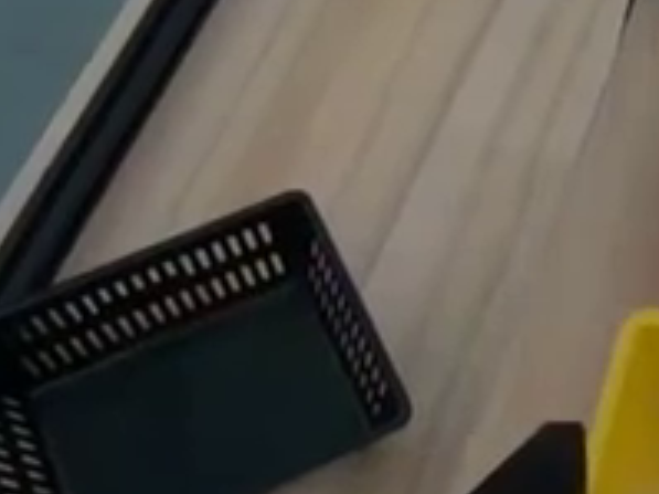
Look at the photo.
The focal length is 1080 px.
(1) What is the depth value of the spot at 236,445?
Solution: About 47.5 centimeters.
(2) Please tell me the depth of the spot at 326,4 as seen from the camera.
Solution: 57.0 centimeters.
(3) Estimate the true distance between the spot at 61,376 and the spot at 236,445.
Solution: It comes to 8.2 centimeters.
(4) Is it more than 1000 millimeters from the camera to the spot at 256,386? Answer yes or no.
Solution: No
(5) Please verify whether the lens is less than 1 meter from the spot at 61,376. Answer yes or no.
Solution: Yes
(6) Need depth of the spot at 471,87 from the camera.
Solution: I'd estimate 54.0 centimeters.
